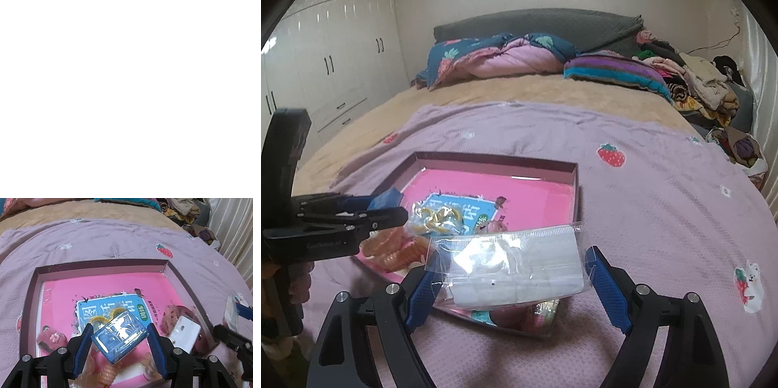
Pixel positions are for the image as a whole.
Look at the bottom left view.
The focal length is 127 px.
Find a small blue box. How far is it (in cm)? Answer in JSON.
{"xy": [120, 337], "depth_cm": 9.9}
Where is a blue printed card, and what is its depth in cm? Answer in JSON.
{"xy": [111, 307], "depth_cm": 21.7}
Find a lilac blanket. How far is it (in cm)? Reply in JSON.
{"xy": [16, 292], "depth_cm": 19.3}
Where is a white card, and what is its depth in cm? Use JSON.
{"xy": [186, 334], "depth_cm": 16.4}
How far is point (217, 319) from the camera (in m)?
0.24
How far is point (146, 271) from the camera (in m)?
0.29
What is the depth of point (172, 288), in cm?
28.0
